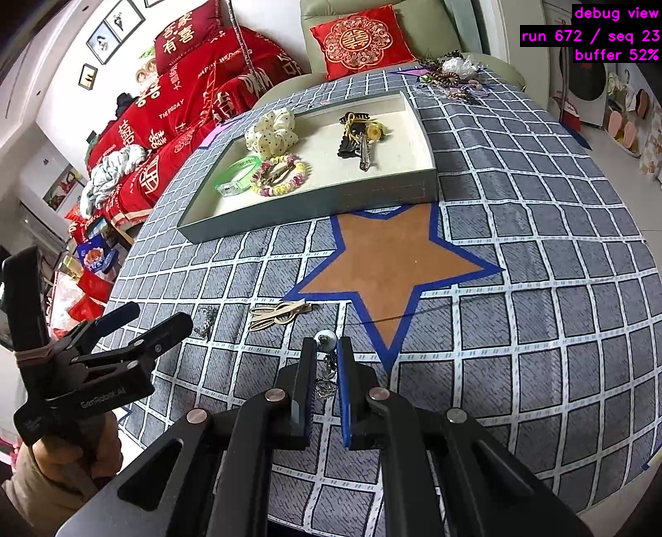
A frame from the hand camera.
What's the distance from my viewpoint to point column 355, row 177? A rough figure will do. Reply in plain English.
The distance from the camera to point column 355, row 177 is 0.24 meters.
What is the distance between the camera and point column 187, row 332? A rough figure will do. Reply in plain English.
Relative to the camera, point column 187, row 332 sits at a depth of 0.16 meters.
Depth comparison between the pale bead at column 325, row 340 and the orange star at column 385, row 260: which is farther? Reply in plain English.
For the pale bead at column 325, row 340 versus the orange star at column 385, row 260, the deeper object is the orange star.
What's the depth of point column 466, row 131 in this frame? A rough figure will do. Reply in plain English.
The z-distance from the camera to point column 466, row 131 is 0.23 meters.
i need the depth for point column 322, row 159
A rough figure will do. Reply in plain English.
Point column 322, row 159 is at a depth of 0.28 meters.
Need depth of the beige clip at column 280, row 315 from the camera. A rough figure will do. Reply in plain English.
The beige clip at column 280, row 315 lies at roughly 0.19 meters from the camera.
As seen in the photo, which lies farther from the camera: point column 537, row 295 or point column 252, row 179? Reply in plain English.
Of point column 537, row 295 and point column 252, row 179, the camera is farther from point column 252, row 179.
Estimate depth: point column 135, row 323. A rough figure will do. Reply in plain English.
The z-distance from the camera to point column 135, row 323 is 0.27 meters.
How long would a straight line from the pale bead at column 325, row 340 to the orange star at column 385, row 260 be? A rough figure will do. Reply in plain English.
The actual distance between the pale bead at column 325, row 340 and the orange star at column 385, row 260 is close to 0.09 meters.
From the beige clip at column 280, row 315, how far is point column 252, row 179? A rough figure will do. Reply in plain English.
The estimated distance from point column 252, row 179 to the beige clip at column 280, row 315 is 0.19 meters.
